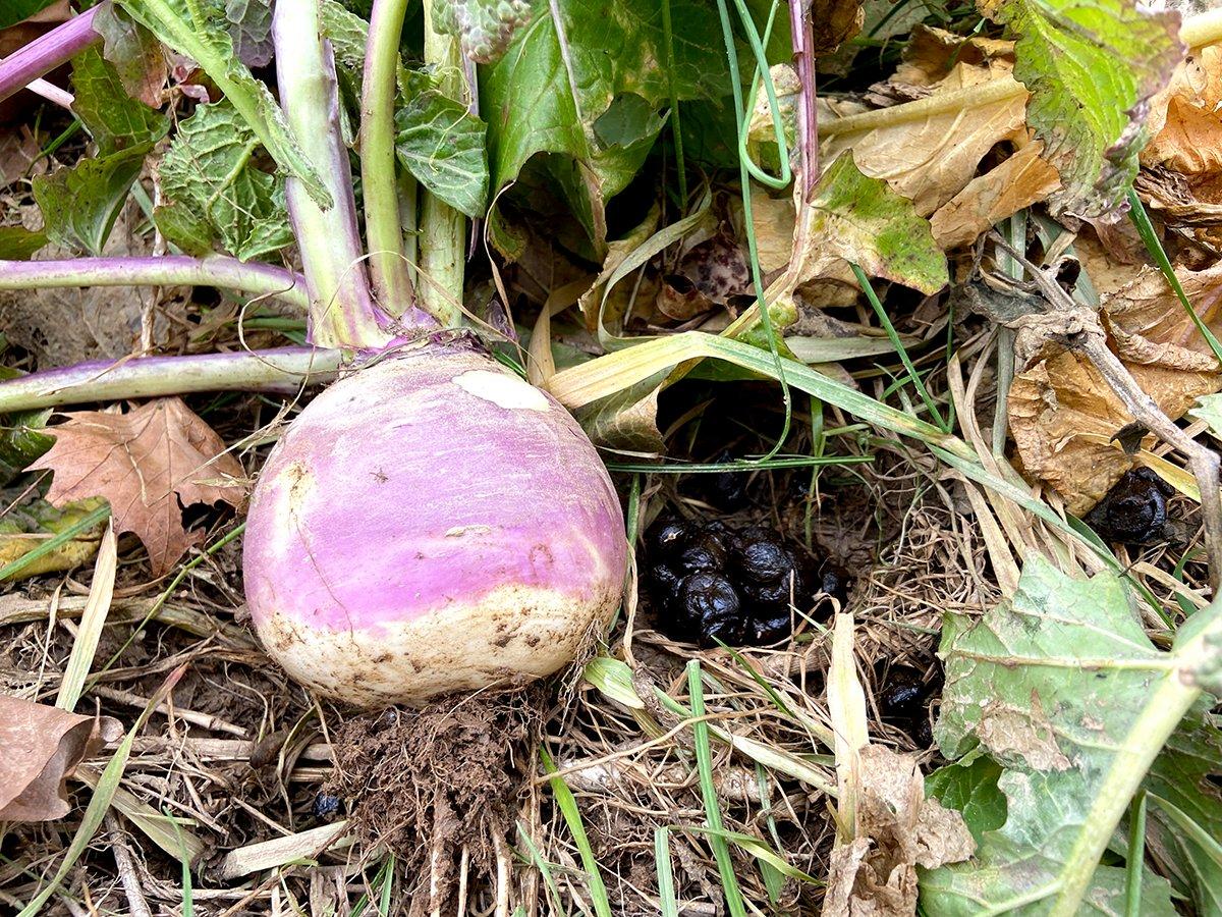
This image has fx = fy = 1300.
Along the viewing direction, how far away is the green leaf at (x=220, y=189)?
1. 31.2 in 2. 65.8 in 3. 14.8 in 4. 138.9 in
3
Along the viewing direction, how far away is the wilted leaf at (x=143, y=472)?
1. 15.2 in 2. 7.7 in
1
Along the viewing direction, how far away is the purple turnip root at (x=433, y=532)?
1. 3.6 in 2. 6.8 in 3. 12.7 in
3
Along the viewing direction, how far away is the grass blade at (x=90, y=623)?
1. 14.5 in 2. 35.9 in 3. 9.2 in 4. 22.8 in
1
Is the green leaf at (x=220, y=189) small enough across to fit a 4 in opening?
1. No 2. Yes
2
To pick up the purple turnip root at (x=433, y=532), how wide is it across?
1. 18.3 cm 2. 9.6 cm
2
